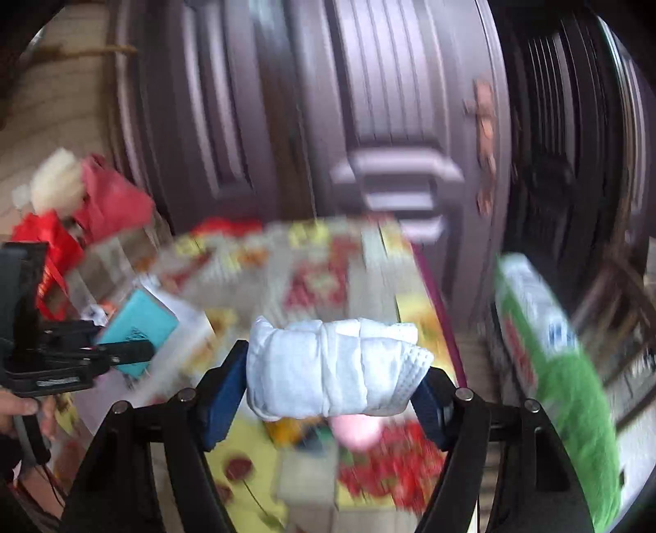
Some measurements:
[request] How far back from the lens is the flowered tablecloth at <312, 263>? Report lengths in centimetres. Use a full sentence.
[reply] Looking through the camera, the flowered tablecloth at <312, 263> is about 58.2 centimeters away.
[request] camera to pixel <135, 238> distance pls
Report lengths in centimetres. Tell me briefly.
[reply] From the lens, pixel <135, 238> is about 71.8 centimeters away.
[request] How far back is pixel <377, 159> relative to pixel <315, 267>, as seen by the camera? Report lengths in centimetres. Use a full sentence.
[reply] The difference in camera distance, pixel <377, 159> minus pixel <315, 267>, is 28.0 centimeters.
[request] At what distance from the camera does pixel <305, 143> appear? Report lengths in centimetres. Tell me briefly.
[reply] The camera's distance to pixel <305, 143> comes out to 74.5 centimeters.
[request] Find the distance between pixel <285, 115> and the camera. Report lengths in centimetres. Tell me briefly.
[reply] From the lens, pixel <285, 115> is about 68.1 centimeters away.
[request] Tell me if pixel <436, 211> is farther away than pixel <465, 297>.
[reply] no
